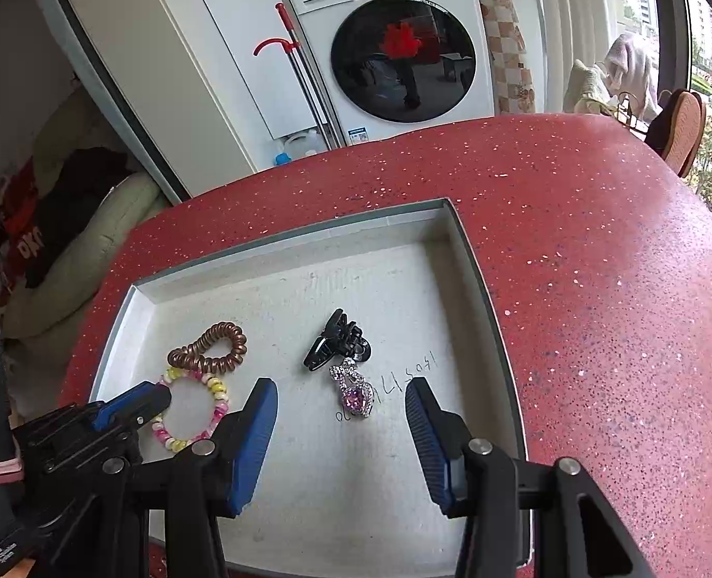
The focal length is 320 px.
distance camera the point at (247,350) -> roughly 20.8 centimetres
Give me the range from the camera to the pink heart rhinestone pendant at (355,392). -> roughly 16.2 centimetres
camera to the point at (610,346) distance pls -> roughly 14.4 centimetres
How far from the camera would you say the point at (459,228) is? -> roughly 18.3 centimetres
depth from camera for the point at (382,520) -> roughly 12.4 centimetres
